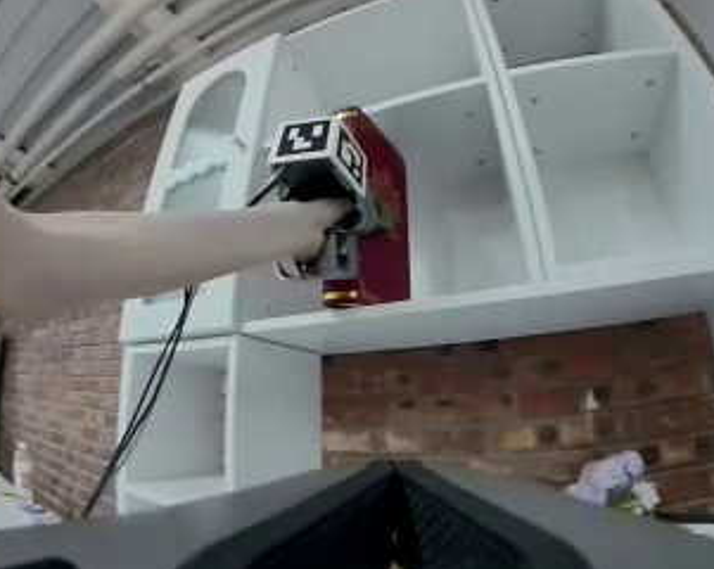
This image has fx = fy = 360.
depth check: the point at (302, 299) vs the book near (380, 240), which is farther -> The point at (302, 299)
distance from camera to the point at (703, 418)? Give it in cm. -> ~42.2 centimeters
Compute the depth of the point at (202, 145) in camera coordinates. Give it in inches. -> ~26.6 inches
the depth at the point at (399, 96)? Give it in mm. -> ~827 millimeters
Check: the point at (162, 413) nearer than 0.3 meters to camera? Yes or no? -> No
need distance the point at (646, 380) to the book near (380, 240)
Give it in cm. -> ~51.2 centimeters
